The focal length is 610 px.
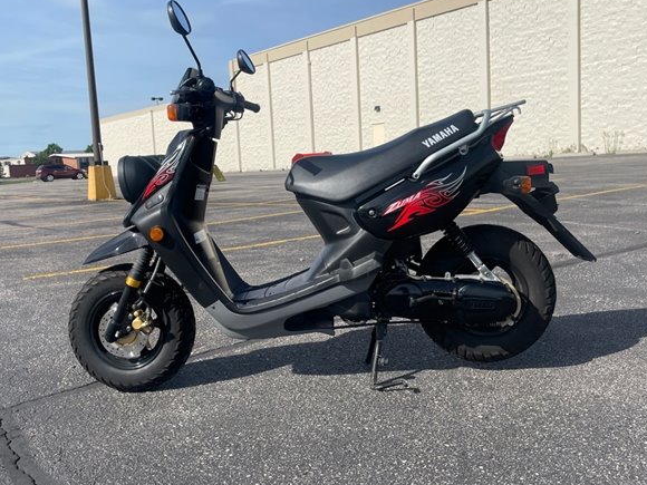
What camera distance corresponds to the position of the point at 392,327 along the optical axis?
13.7 ft

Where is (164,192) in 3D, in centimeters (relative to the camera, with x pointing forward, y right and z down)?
(318, -83, -26)

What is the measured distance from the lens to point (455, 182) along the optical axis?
306 centimetres

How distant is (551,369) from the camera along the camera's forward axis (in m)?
3.33

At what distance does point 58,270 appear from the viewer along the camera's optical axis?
268 inches

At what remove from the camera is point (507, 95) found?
32.0m

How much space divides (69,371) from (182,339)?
0.90 m

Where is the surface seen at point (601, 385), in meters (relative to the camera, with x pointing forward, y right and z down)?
(3.10, 1.41, 0.72)

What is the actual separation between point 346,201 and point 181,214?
0.89 meters

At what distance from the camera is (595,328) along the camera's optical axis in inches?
156

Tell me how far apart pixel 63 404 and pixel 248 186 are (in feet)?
66.0

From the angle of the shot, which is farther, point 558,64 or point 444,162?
point 558,64

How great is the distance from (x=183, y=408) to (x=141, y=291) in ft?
2.12

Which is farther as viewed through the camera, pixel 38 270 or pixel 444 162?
pixel 38 270

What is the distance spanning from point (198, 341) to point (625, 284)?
3435 millimetres

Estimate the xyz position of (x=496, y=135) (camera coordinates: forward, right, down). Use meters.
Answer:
(3.18, 0.91, -0.56)

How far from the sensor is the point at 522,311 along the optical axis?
3236mm

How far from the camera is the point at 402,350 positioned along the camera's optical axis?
12.2 feet

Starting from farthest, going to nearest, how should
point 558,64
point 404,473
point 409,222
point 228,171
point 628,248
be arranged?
point 228,171 > point 558,64 > point 628,248 > point 409,222 > point 404,473

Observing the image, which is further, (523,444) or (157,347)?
(157,347)

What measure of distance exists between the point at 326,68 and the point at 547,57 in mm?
16532

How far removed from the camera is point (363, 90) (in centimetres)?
3975

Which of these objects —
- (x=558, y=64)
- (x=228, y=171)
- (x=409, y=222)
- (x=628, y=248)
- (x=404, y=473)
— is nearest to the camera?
(x=404, y=473)
